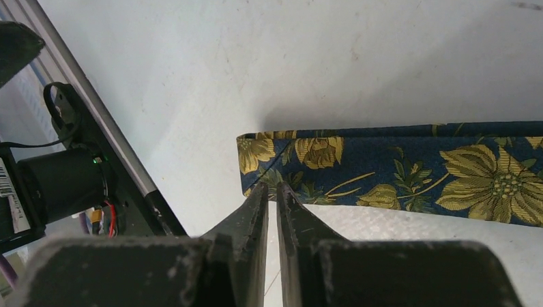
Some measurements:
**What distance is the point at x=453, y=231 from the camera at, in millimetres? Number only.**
137

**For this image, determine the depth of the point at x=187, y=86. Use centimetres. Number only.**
21.4

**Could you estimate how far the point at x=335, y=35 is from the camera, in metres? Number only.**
0.145

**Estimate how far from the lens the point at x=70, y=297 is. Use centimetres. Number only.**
3.1

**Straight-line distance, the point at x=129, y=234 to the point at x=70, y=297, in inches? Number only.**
12.1

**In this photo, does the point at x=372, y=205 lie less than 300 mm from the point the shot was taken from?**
yes

